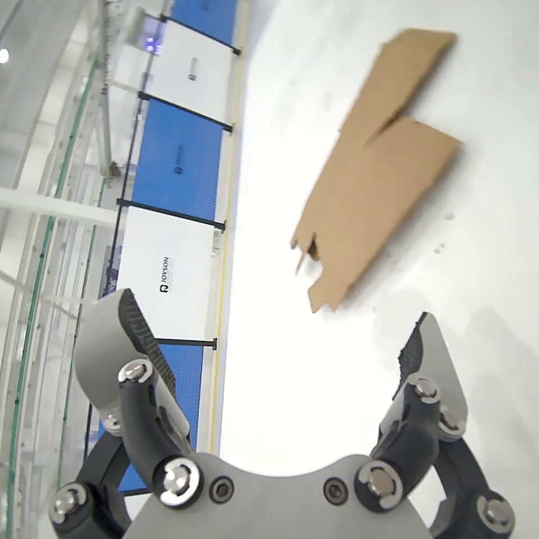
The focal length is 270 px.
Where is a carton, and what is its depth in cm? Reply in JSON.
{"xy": [378, 179], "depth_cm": 20.8}
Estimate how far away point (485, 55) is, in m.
0.154
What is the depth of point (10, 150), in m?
4.122
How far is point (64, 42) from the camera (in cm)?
459.3
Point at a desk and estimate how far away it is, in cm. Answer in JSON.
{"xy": [535, 292], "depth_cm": 12.5}
